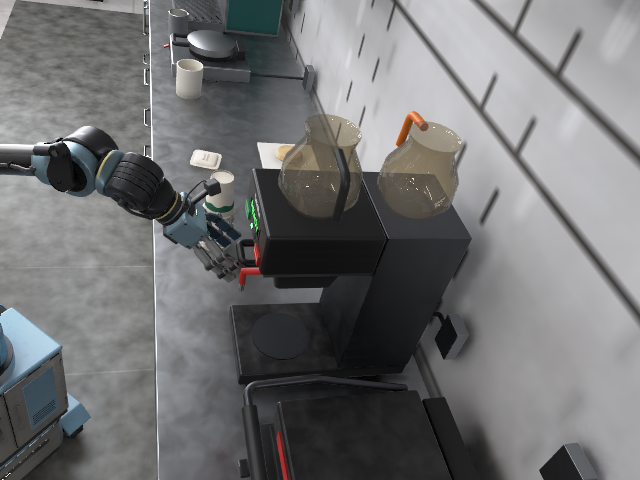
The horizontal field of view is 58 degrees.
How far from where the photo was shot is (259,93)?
2.315 metres

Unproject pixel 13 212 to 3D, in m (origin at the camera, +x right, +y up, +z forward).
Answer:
(-1.542, 0.138, 2.887)

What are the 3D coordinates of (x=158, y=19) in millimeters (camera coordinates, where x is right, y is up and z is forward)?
(-739, 1009, 2627)

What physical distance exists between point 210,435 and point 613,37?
3.405ft

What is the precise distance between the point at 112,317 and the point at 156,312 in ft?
4.137

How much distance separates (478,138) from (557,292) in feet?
1.280

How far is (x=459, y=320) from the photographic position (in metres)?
1.248

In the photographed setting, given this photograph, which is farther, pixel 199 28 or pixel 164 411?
pixel 199 28

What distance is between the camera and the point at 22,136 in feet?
10.980

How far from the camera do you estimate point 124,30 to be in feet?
15.097

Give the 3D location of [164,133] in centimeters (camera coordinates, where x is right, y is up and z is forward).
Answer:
(-53.4, 36.6, 197.3)

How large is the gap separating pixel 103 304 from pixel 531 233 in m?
2.075

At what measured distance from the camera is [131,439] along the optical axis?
215.7cm

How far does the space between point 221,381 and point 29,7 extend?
174.31 inches

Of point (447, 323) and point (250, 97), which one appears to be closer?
point (447, 323)

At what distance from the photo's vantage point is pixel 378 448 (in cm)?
103.1

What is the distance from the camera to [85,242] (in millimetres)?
2839

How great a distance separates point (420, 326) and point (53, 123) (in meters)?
3.019

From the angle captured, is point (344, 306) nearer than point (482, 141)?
No

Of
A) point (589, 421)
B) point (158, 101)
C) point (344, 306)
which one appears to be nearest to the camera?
point (589, 421)

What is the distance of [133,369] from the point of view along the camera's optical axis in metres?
2.376

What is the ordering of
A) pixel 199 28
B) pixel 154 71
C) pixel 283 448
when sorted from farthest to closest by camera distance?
pixel 199 28
pixel 154 71
pixel 283 448

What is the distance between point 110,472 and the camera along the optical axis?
2.053m
